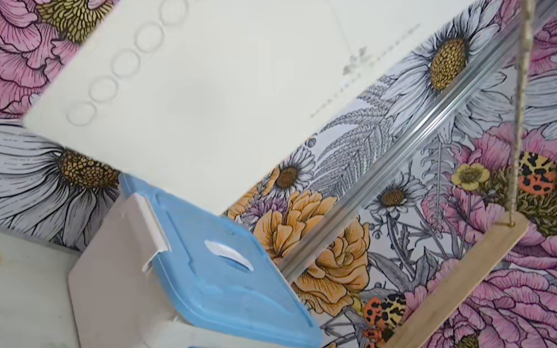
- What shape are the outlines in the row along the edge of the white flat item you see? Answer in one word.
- Circular
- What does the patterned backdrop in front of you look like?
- It is covered in a print of large, colourful flowers and leaves.
- Checking: how far is point 150,279 from my camera right now (cm)? Format: JSON
- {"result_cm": 39}
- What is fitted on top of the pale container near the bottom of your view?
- A blue lid is on top of the pale container.
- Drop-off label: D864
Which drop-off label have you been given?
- The drop-off label is D864.
